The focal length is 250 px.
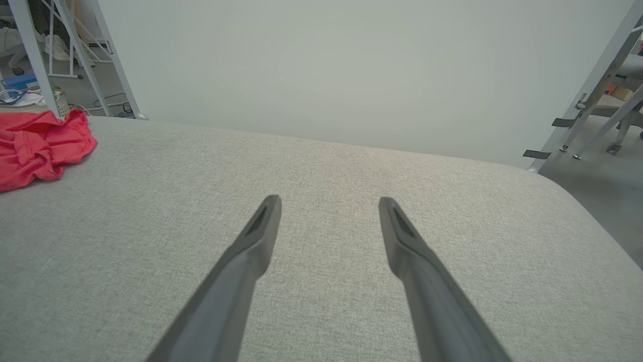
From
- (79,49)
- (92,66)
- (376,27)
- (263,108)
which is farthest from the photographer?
(92,66)

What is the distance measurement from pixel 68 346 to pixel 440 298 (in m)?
0.277

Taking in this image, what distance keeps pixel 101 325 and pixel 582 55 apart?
34.00 inches

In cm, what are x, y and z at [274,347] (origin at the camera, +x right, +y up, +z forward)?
(-3.6, -13.0, 18.9)

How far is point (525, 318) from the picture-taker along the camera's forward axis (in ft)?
0.700

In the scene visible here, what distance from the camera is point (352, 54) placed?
0.560m

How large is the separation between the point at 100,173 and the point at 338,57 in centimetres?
50.5

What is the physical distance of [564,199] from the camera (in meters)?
0.369

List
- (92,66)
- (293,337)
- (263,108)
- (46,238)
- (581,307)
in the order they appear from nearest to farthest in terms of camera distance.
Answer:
1. (293,337)
2. (581,307)
3. (46,238)
4. (263,108)
5. (92,66)

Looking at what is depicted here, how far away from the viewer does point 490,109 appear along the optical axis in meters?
0.580

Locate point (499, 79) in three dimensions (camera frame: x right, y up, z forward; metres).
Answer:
(0.401, 0.226, 0.536)

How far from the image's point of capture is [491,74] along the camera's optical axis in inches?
21.00

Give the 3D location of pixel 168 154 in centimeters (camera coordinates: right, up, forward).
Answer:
(-23.7, 4.1, 38.1)

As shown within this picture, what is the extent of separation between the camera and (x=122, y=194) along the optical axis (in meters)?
0.303

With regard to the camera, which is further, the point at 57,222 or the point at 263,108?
the point at 263,108

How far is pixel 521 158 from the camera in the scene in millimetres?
644

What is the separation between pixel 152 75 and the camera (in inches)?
27.10

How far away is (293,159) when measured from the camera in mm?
394

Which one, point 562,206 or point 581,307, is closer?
point 581,307

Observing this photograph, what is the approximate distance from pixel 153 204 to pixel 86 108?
5.408 ft

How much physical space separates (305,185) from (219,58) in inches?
19.26

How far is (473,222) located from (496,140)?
44.4cm

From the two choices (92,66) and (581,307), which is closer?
(581,307)
